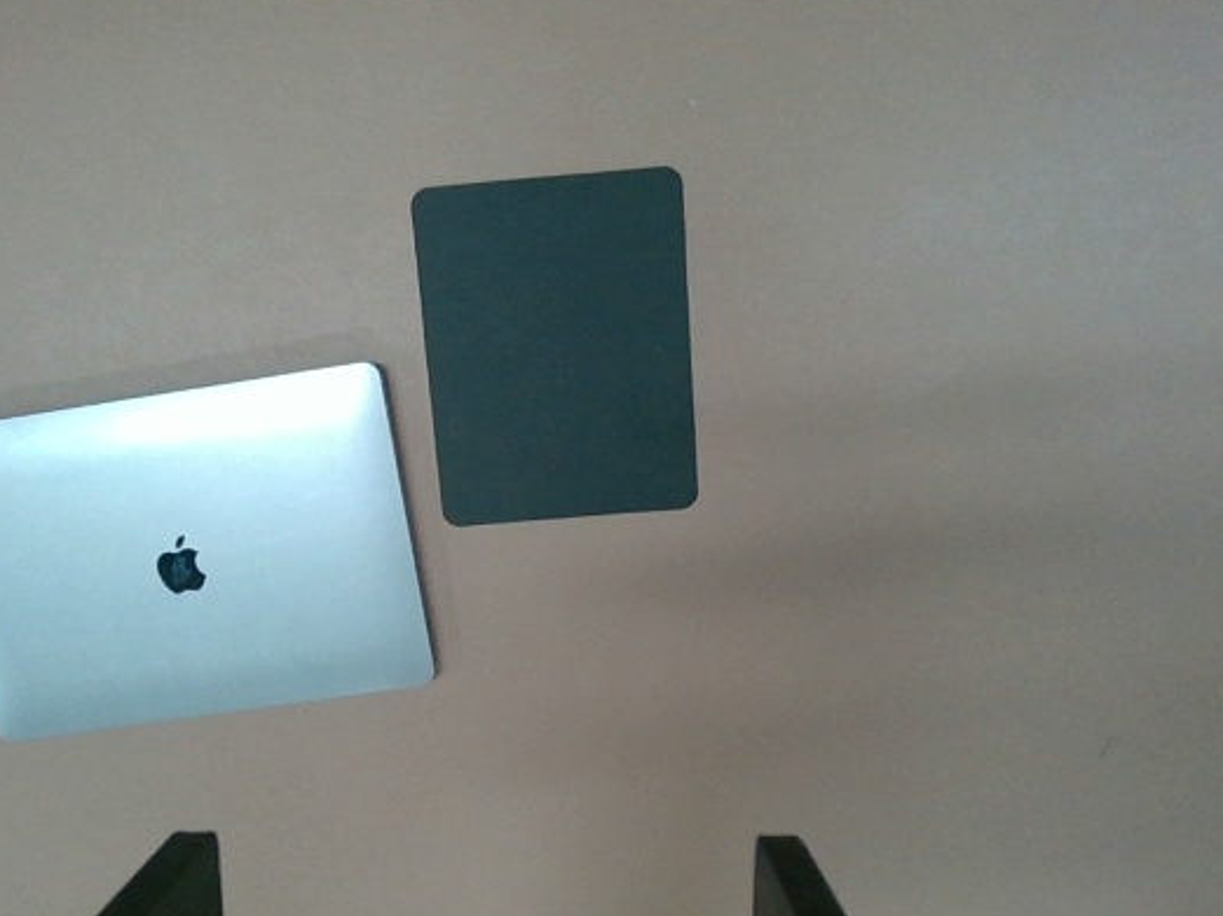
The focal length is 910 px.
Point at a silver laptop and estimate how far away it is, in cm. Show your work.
Location: (174, 554)
Edges: (147, 396), (197, 713)
Size in pixels = sqrt((197 - 147)**2 + (713 - 396)**2) = 321 px
Actual size ~ 21.1 cm
Distance from the camera = focal length * actual size / size in pixels = 910 * 21.1 / 321 = 59.8 cm
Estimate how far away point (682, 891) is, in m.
0.643
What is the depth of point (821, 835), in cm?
63.4
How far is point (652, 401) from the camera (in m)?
0.572
